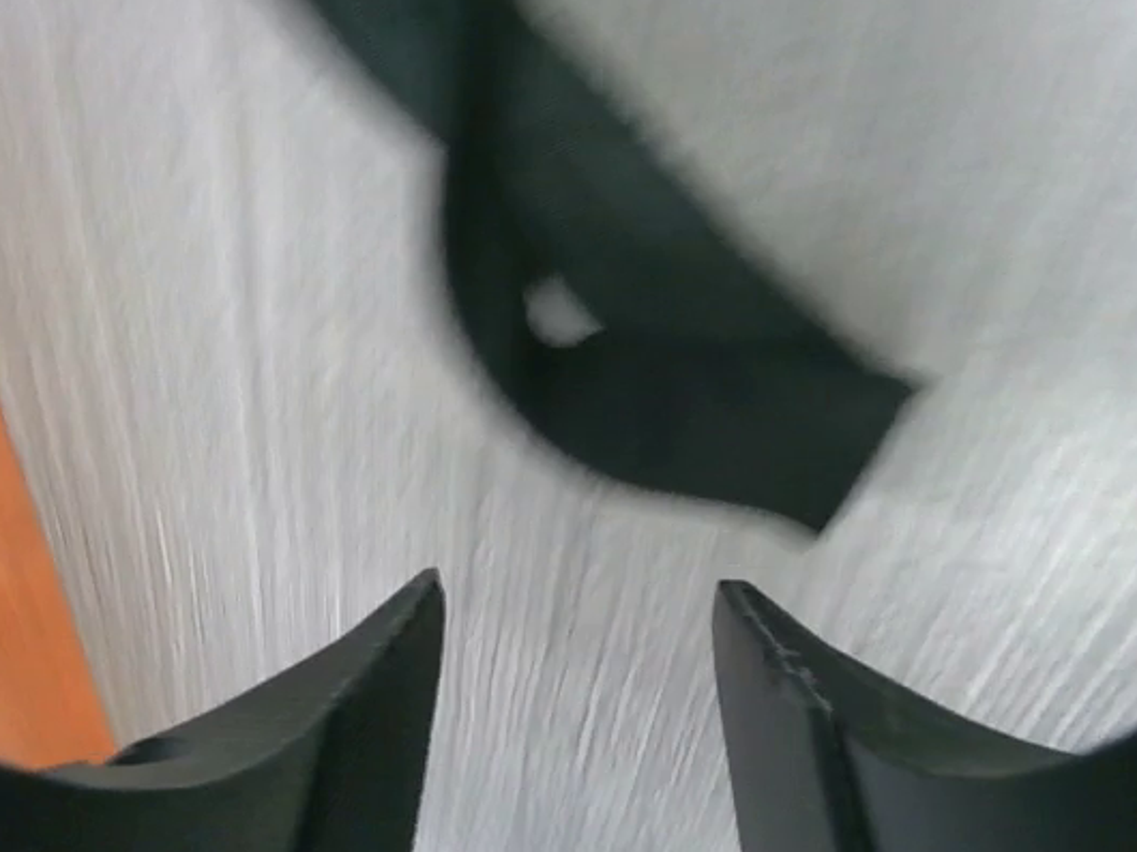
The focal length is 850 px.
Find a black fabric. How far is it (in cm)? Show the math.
Position in the image: (711, 393)
Endpoints: (318, 10), (831, 516)
Span in pixels = √((831 − 318)² + (516 − 10)²) = 721 px
Actual span ≈ 14.4 cm
Distance = focal length × actual span / span in pixels = 850 × 14.4 / 721 = 17.0 cm
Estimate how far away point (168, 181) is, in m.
0.20
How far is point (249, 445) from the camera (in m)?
0.23
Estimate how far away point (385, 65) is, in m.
0.16
